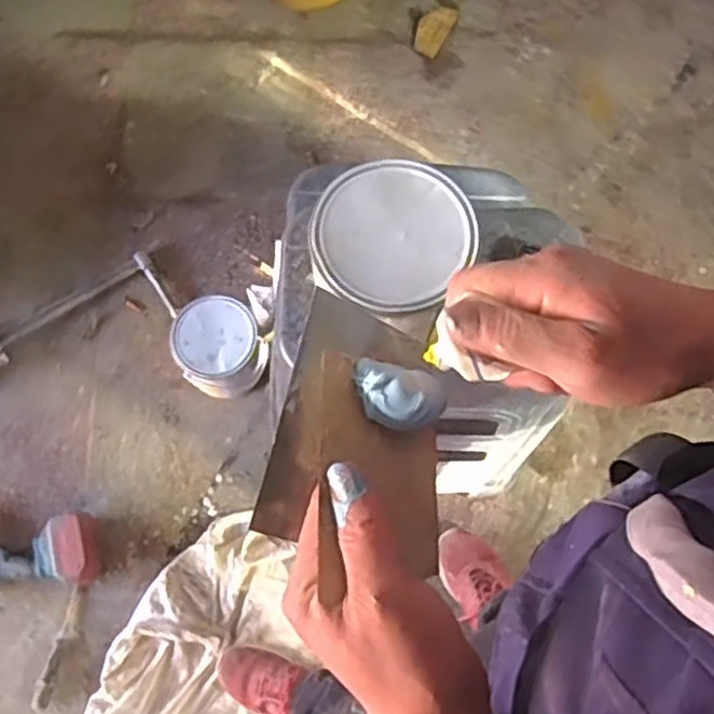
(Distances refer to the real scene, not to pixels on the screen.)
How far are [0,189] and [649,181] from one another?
137.0cm

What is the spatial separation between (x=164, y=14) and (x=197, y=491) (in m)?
1.080

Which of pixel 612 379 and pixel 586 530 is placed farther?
pixel 586 530

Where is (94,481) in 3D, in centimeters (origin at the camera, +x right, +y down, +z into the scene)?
(-50.0, 23.8, 142.0)

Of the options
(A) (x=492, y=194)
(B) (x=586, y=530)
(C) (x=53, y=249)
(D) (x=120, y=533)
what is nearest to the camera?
(B) (x=586, y=530)

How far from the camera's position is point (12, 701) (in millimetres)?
1313

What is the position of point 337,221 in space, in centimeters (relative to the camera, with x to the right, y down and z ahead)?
(-1.9, -12.5, 70.0)

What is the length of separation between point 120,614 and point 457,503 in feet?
2.144

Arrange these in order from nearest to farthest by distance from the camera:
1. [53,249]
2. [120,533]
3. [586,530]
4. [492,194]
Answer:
[586,530] → [492,194] → [120,533] → [53,249]

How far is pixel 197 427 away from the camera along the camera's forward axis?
1.454 m

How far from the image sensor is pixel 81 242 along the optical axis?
5.065 feet

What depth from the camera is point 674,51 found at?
1.685m

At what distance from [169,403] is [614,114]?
3.679ft

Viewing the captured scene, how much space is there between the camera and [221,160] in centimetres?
160.7

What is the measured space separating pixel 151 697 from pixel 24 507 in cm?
42.7

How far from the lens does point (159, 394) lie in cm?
147.8

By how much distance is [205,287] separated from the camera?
60.03 inches

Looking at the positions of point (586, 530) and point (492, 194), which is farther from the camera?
point (492, 194)

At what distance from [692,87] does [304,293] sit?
48.89 inches

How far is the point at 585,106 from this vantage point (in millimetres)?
1638

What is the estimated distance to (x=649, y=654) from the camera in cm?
27.4

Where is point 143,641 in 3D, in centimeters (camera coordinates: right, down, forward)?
(-38.2, 51.0, 133.2)
